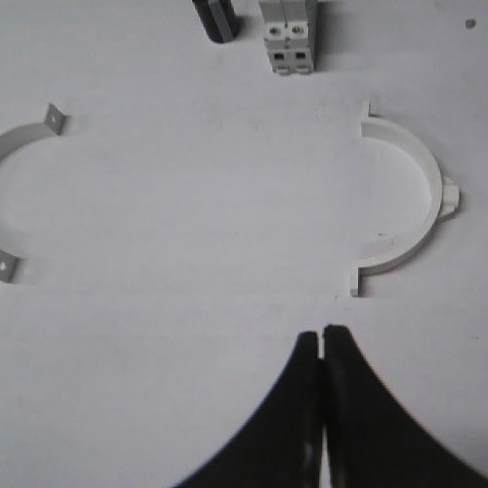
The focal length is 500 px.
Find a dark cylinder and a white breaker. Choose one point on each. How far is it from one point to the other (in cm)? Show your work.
Dark cylinder: pixel (222, 22), depth ≈ 42.6 cm
White breaker: pixel (289, 35), depth ≈ 39.0 cm
Offset across the image ≈ 6.4 cm
Depth offset = 42.6 - 39.0 = 3.6 cm
Total distance = √(offset across the image² + depth offset²) = √(6.4² + 3.6²) = 7.3 cm
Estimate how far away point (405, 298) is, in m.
0.345
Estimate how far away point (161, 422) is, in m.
0.332
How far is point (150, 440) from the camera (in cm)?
32.8
